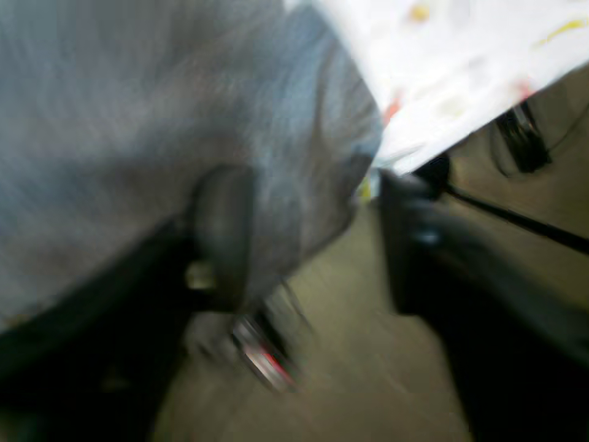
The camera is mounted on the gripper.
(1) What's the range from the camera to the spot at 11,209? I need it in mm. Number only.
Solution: 129
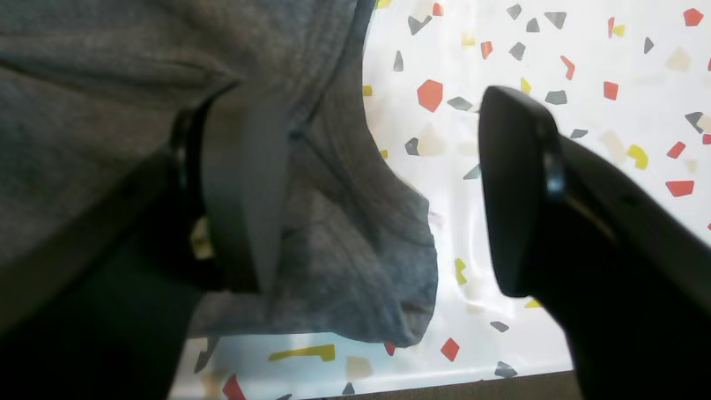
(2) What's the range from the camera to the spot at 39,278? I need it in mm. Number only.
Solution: 65
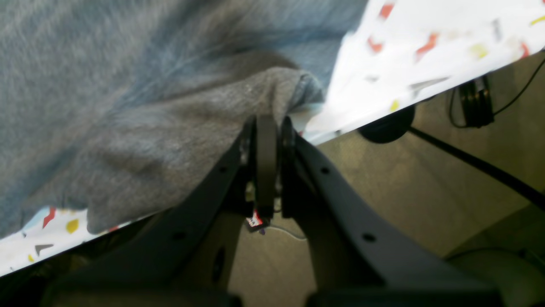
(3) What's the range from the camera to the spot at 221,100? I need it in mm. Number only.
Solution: 134
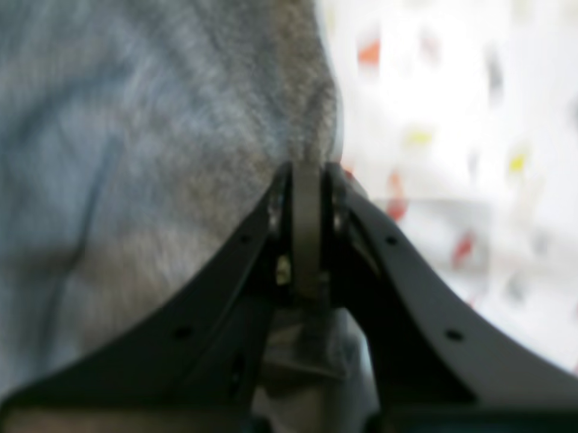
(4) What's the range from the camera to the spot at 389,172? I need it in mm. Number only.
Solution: 108
